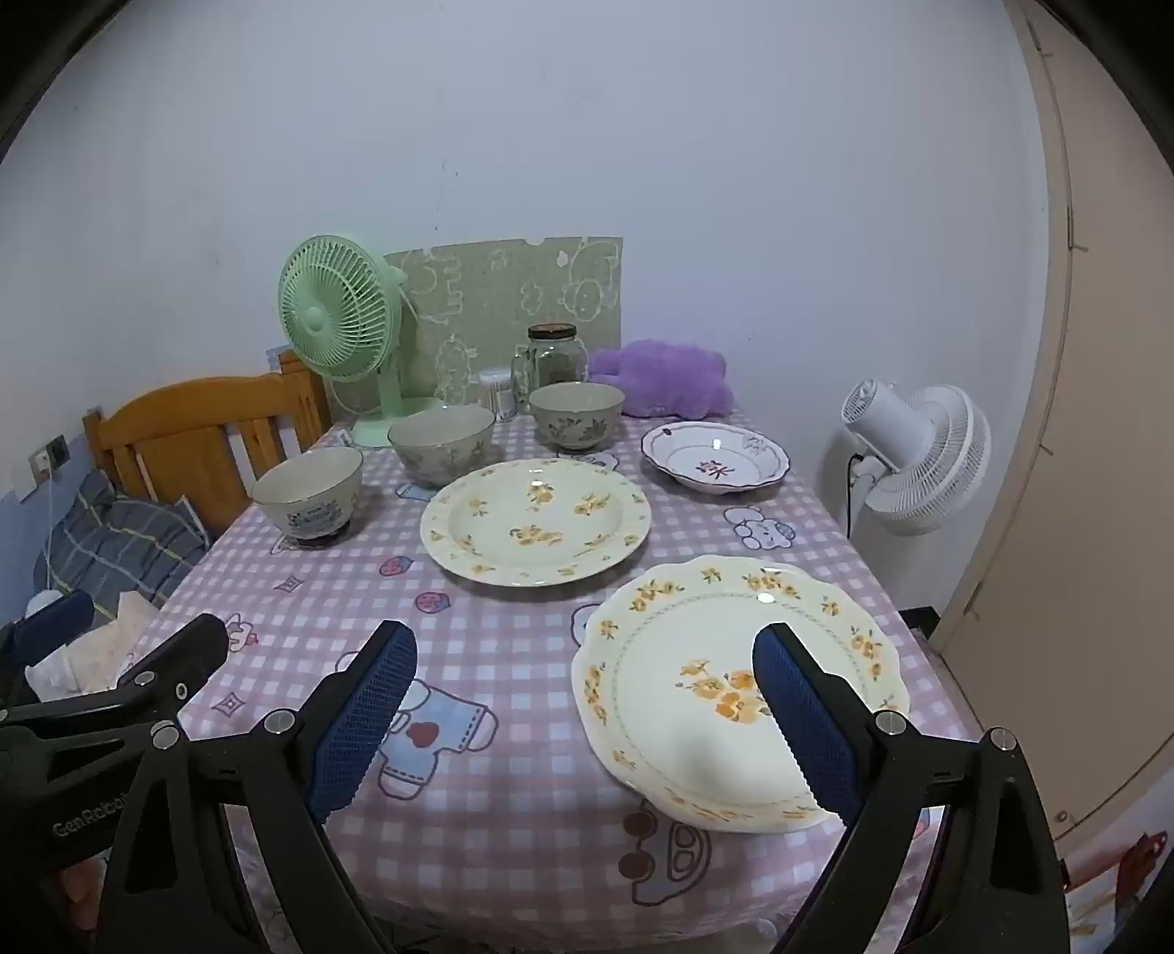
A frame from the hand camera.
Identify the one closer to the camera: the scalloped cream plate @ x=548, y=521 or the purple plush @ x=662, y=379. scalloped cream plate
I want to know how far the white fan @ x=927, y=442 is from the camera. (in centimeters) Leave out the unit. 59
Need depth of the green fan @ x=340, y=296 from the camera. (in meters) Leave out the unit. 0.46
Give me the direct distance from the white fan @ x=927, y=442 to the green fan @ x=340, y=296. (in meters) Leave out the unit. 0.90
